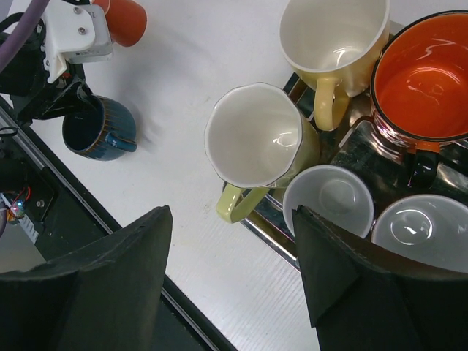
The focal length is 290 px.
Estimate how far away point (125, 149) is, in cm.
37.6
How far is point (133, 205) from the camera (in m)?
0.41
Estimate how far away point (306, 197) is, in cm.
26.6
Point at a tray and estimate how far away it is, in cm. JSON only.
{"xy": [355, 146], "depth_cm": 29.1}
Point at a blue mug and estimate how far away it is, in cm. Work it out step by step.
Location: (101, 134)
Edge pixels: (62, 128), (135, 128)
Apparent size = 135 - 62 = 73 px
Actual size ≈ 9.5 cm
Distance = focal length · actual size / apparent size = 290 · 9.5 / 73 = 37.7 cm
